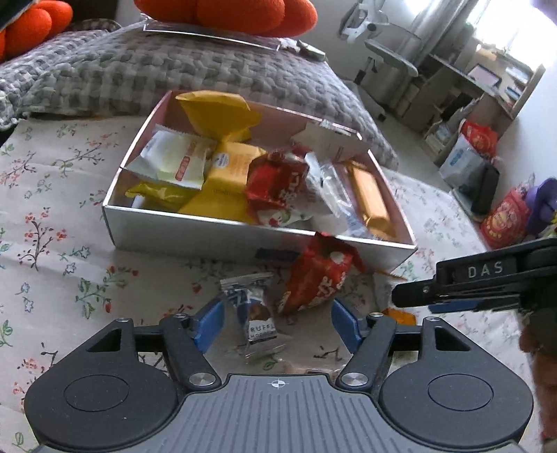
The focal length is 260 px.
**Question:** Pick the nearer of the surface at (138, 186) and the surface at (413, 225).
**Answer:** The surface at (138, 186).

**Question:** Which is at a greater distance from the camera, the surface at (108, 263) or the surface at (150, 41)?
**Answer:** The surface at (150, 41).

**Question:** From where the camera stands, is the silver truffle packet near (253, 313) or the surface at (86, 140) closer?
**Answer:** The silver truffle packet near (253, 313).

**Question:** In three-dimensional space, how far apart are the silver truffle packet near (253, 313) and the surface at (150, 41)? Roughly is fine.
**Answer:** 40 centimetres.

**Question:** Say the depth of the surface at (429, 81). Roughly is fine.
**Answer:** 158 centimetres.

**Question:** From the camera, how far is the surface at (121, 303)? Roughly is fine.
**Answer:** 15 centimetres.

**Question:** What is the Euclidean distance between the surface at (121, 303) and the surface at (429, 81)? Roughly is fine.
**Answer:** 239 centimetres.

